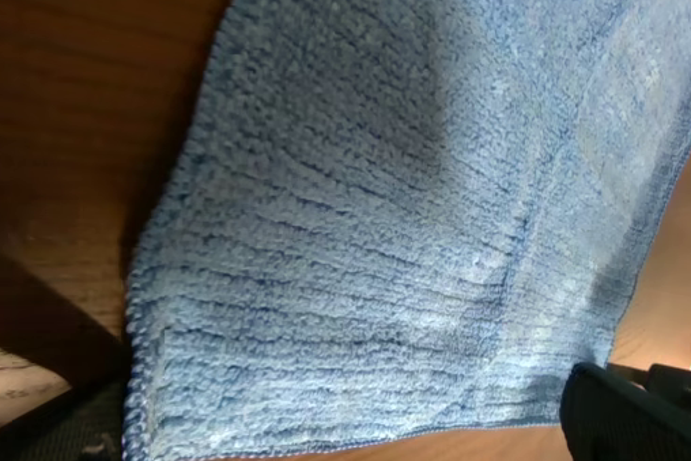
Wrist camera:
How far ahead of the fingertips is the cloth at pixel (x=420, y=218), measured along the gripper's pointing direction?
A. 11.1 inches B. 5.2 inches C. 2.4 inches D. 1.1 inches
C.

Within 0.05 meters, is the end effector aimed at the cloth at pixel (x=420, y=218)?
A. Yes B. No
A.

